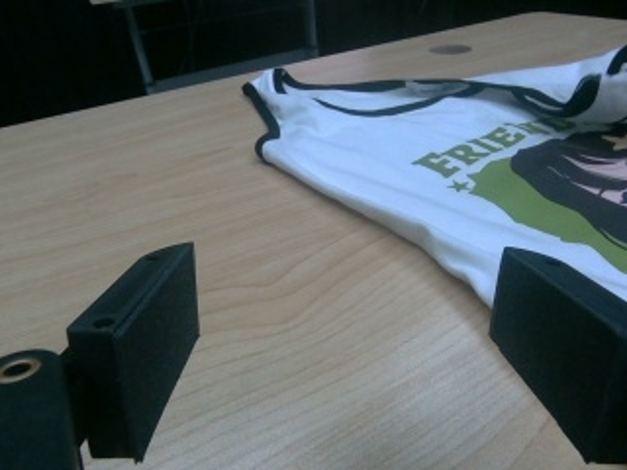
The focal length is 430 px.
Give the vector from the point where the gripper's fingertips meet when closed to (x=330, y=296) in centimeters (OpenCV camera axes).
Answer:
(-0.1, 2.0, 7.2)

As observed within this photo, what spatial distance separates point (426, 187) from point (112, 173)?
22.0 cm

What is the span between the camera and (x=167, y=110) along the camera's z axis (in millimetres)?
412

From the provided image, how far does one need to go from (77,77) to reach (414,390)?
5.906 ft

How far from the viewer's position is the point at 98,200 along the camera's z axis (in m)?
0.271

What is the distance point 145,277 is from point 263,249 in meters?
0.134

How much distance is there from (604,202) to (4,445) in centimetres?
25.8

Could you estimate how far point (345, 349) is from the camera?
16.1 cm

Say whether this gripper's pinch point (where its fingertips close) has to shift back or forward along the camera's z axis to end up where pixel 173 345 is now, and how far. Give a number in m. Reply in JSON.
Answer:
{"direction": "back", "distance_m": 0.026}

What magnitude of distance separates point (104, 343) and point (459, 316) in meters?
0.140

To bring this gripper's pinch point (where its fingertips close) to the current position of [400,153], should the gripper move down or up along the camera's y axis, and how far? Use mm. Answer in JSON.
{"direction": "up", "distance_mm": 61}

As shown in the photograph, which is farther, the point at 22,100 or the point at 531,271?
the point at 22,100

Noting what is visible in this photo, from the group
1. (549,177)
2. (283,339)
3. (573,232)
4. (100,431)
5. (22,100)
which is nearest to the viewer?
(100,431)

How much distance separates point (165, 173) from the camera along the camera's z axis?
29.8 centimetres

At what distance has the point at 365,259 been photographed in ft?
0.666

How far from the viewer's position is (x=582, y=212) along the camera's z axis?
217 mm

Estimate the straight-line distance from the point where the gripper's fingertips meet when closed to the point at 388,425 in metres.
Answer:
0.061

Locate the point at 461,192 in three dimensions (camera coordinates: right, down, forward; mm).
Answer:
(83, -24, 240)

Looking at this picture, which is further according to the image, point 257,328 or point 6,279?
point 6,279

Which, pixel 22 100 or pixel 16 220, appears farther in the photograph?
pixel 22 100

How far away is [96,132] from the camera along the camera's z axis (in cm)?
38.0

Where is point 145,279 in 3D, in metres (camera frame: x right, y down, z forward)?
(-0.033, 0.009, 0.081)

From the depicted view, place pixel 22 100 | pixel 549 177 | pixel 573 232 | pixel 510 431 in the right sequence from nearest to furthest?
pixel 510 431 → pixel 573 232 → pixel 549 177 → pixel 22 100

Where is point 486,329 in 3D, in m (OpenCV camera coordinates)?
(0.066, 0.036, 0.163)

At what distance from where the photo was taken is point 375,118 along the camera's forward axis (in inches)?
13.25

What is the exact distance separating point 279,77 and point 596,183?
292 mm

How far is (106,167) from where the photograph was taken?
0.314 m
